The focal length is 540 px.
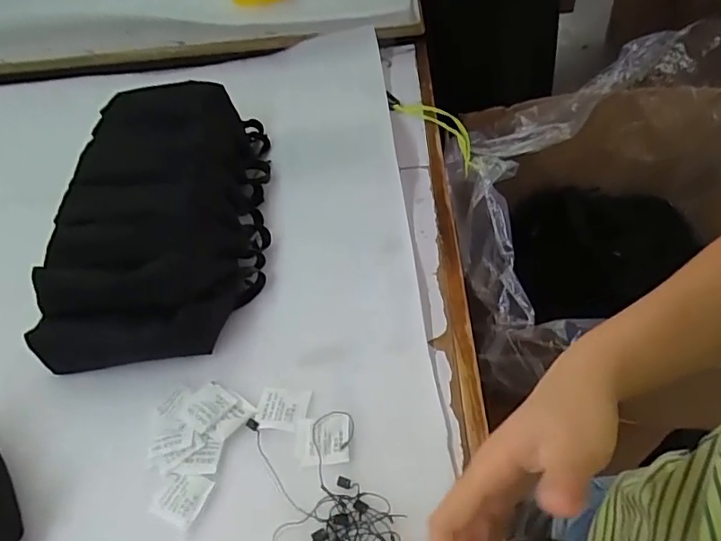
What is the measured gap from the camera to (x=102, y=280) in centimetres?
49.1

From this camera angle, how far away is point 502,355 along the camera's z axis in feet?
2.256

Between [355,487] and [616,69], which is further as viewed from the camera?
[616,69]

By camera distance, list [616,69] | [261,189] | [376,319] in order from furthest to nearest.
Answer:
[616,69] → [261,189] → [376,319]

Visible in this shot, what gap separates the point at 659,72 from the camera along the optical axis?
1.034 m

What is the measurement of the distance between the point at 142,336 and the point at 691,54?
3.612ft

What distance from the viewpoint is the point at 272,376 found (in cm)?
47.3

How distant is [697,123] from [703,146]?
0.192 ft

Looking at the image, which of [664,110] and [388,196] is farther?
[664,110]

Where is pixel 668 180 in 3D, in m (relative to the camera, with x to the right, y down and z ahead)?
(0.670, -0.196, 1.167)

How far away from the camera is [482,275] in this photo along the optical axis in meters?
0.741

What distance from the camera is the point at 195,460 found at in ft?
1.403

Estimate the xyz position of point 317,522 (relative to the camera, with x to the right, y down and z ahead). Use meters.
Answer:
(-0.031, 0.182, 0.387)

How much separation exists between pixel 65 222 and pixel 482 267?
0.512 meters

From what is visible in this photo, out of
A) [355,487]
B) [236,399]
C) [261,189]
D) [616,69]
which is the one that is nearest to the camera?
[355,487]

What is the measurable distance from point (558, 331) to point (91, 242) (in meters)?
0.550

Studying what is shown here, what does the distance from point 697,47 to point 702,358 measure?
96.2cm

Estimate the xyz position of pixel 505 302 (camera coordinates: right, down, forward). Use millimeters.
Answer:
(193, 42, 714)

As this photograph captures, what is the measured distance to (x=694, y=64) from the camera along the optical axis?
1036mm

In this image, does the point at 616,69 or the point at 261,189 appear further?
the point at 616,69

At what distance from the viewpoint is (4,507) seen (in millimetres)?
409

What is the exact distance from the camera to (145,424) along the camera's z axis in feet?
1.499

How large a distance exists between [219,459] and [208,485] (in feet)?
0.073
